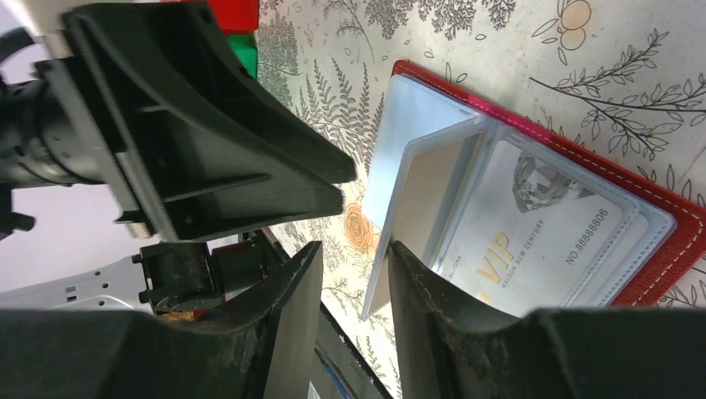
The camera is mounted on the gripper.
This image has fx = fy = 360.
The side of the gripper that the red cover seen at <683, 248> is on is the right.
